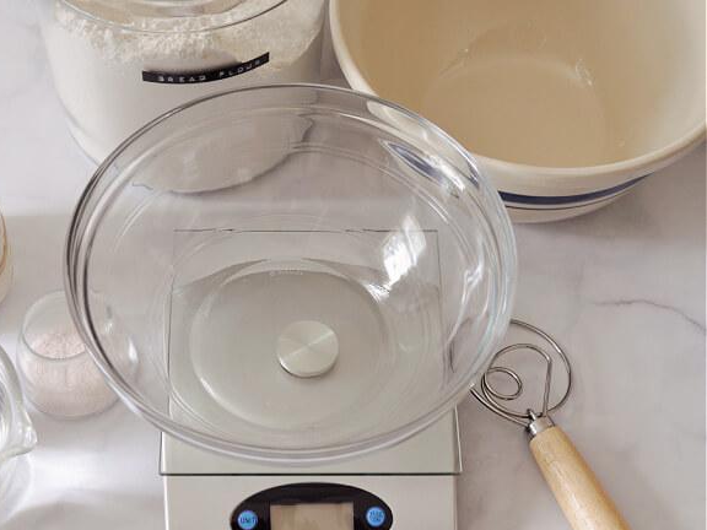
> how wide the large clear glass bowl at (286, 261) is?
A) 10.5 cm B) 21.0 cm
B
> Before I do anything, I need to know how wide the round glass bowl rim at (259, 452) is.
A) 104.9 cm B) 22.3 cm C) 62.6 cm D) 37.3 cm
B
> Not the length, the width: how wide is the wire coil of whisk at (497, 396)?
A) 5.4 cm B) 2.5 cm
A
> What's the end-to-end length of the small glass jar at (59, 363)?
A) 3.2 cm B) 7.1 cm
B
